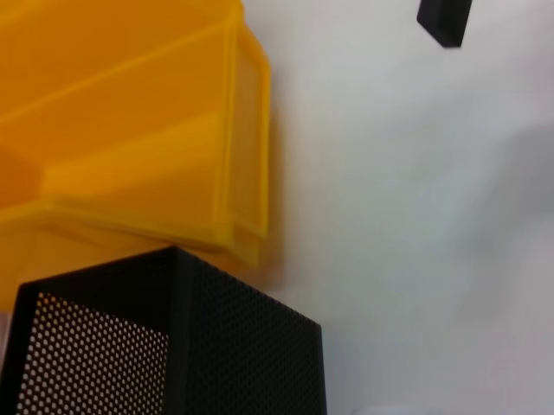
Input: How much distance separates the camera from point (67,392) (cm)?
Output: roughly 19.2 cm
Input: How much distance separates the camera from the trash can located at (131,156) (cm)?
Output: roughly 35.6 cm
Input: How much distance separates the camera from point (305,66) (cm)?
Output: roughly 31.9 cm
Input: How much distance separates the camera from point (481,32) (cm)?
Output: roughly 26.7 cm
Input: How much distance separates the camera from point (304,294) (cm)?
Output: roughly 25.7 cm
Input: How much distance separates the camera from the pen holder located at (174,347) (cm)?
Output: roughly 15.0 cm
